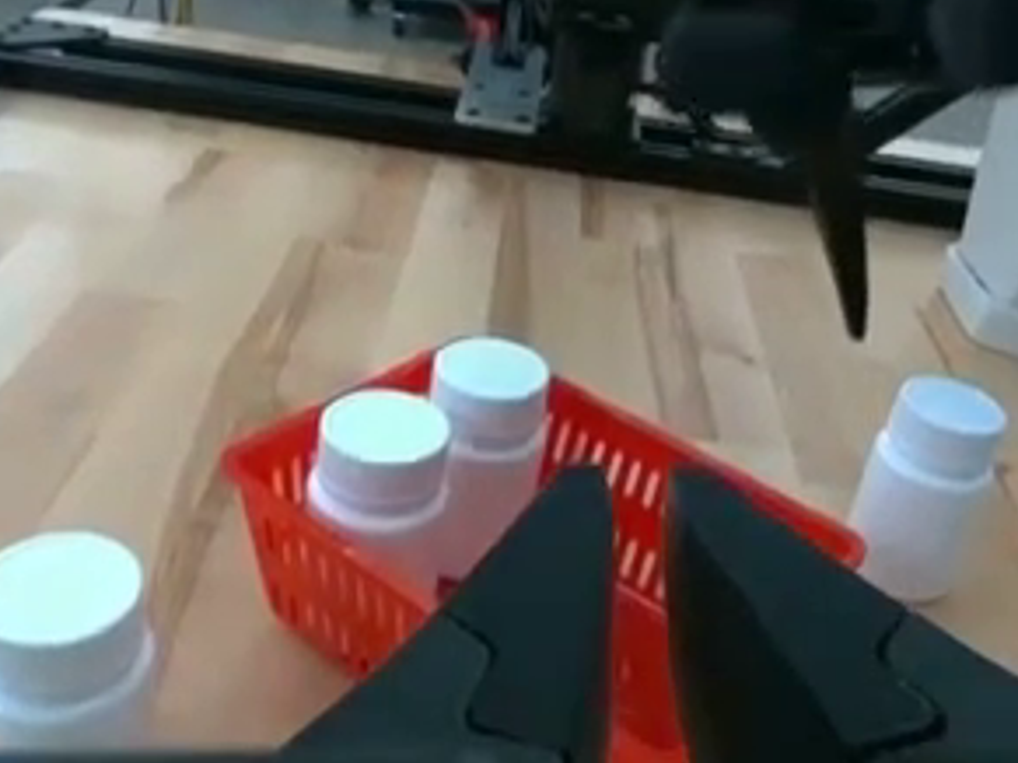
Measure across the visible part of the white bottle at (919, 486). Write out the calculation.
Physical span ≈ 3.9 cm
Edges: (864, 466), (979, 509)
Span in pixels = √((979 - 864)² + (509 - 466)²) = 123 px
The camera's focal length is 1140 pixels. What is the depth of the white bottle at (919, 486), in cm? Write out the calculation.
Distance = focal length × physical span / span in pixels = 1140 × 3.9 / 123 = 36.1 cm
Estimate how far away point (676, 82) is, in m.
0.320
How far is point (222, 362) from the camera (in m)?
0.461
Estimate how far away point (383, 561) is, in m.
0.307
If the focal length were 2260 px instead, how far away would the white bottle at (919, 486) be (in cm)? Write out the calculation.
Distance = focal length × physical span / span in pixels = 2260 × 3.9 / 123 = 71.7 cm
